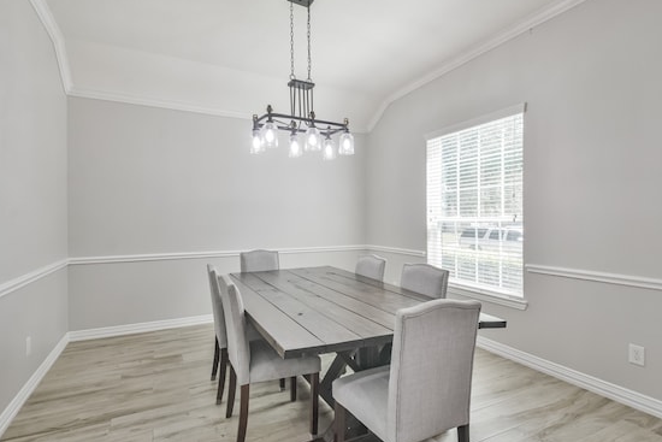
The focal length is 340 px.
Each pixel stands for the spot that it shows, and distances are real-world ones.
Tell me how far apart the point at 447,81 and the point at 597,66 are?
1.43 metres

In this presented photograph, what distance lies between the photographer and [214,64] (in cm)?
357

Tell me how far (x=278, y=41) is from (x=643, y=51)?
2.73 m

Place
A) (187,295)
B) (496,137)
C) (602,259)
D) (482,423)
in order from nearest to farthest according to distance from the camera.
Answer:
(482,423) < (602,259) < (496,137) < (187,295)

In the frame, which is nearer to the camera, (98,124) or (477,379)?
(477,379)

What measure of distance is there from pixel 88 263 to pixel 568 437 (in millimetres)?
4208

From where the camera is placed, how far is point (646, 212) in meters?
2.27

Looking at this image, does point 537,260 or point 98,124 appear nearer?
point 537,260

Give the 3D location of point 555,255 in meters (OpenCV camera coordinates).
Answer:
(1.78, 0.28, 2.76)

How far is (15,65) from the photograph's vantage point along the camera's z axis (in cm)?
211

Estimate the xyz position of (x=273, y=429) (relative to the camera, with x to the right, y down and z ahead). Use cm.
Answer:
(-35, 125, 199)

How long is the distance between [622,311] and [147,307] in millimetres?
4267

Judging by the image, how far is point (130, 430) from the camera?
1.95 m

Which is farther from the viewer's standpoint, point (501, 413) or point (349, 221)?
point (349, 221)

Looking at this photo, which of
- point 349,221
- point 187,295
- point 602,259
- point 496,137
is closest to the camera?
point 602,259

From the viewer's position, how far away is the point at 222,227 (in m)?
4.10

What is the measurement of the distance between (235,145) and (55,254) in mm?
2170

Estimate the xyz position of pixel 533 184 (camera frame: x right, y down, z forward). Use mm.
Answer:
(1694, -304, 2897)

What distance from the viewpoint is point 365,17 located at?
9.16 ft

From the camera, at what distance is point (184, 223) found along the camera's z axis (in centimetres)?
389

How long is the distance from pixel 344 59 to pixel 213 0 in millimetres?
1469

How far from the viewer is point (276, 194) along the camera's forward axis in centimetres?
443

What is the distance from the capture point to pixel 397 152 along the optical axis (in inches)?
177
